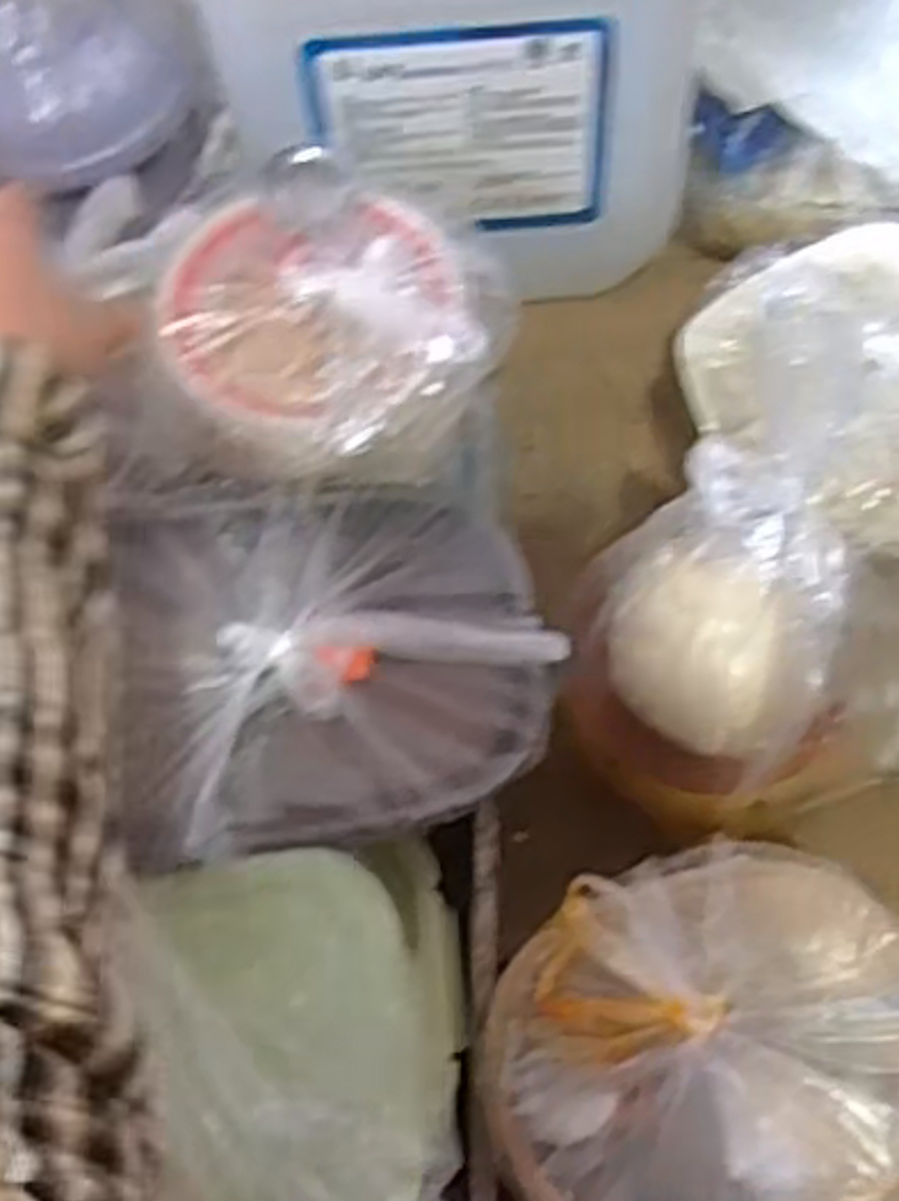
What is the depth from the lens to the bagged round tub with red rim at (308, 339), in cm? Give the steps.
Edge pixels: (147, 325), (512, 322)
Real size across the view: about 15.1 cm
Size in the image = sqrt((512 - 147)^2 + (325 - 322)^2) = 365 px
Focal length: about 1310 px
Distance from the camera = focal length * real size / size in the image = 1310 * 15.1 / 365 = 54.2 cm
